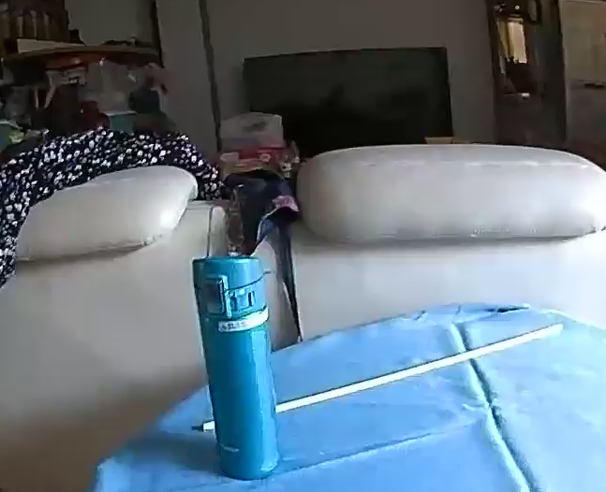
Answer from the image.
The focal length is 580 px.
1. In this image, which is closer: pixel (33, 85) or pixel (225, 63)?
pixel (33, 85)
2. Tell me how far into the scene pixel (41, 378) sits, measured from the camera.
roughly 1.01 m
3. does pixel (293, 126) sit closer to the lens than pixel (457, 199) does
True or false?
false
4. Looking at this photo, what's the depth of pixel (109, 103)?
roughly 3.32 m
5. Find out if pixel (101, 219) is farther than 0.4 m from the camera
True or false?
true
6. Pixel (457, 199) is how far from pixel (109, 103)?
roughly 2.96 m
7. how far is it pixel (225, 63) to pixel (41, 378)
roughly 4.14 m
